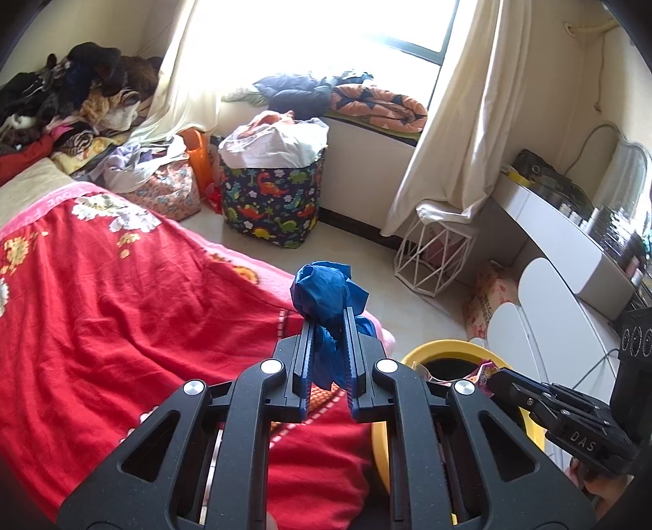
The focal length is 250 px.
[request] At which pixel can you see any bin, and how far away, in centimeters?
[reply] (443,349), 30.2 cm
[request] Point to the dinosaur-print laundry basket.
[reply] (273,200)
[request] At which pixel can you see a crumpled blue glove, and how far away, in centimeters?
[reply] (324,292), 11.3 cm
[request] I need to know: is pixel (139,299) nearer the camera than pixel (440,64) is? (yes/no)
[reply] yes
